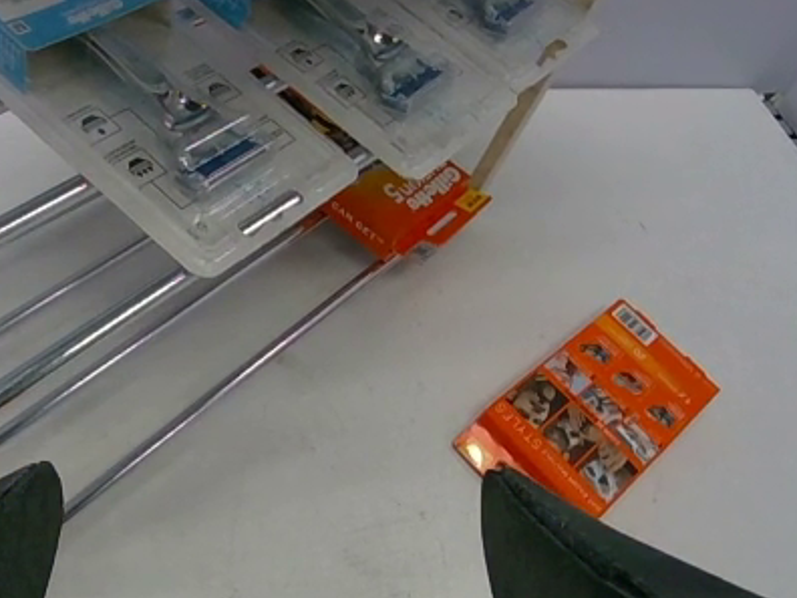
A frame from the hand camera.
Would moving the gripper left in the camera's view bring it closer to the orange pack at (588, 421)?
No.
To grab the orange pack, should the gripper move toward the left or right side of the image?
Right.
